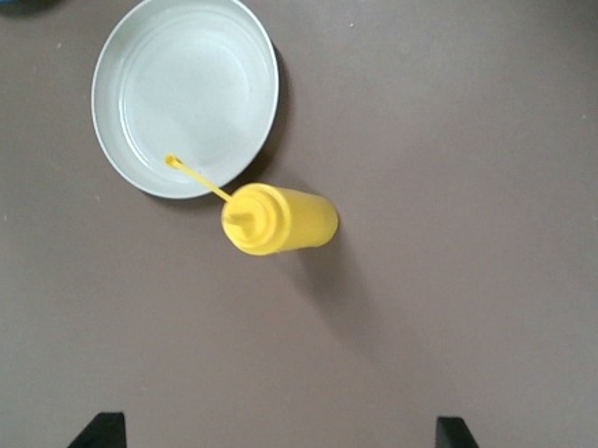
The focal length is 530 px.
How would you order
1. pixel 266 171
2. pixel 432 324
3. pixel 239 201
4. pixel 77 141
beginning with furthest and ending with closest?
1. pixel 77 141
2. pixel 266 171
3. pixel 432 324
4. pixel 239 201

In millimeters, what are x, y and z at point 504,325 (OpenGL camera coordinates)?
(170, -84, -428)

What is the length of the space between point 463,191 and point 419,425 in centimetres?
20.4

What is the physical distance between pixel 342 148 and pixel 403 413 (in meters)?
0.239

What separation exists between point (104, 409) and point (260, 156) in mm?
310

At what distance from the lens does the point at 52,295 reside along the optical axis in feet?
1.886

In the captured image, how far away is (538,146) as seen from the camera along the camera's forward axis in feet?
1.390

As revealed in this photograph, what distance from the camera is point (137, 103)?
53.8cm

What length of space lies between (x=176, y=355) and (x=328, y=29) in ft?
1.128

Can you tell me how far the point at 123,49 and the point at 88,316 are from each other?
275mm

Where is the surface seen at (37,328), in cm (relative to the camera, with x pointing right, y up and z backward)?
(-28.4, -11.4, -58.0)

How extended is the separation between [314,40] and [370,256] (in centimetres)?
20.4

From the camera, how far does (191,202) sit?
20.60 inches

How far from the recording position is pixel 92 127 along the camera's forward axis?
562 mm

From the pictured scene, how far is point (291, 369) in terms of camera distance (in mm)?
486

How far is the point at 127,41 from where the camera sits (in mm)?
530

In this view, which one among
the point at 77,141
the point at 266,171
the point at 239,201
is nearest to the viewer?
the point at 239,201

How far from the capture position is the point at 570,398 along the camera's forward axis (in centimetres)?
41.2

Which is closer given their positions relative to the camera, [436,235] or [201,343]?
[436,235]

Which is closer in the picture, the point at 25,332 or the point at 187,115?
the point at 187,115

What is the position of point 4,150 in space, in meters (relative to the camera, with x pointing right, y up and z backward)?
(-0.327, 0.081, -0.599)

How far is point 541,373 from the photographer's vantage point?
16.47 inches

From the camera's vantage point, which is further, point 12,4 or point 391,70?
point 12,4
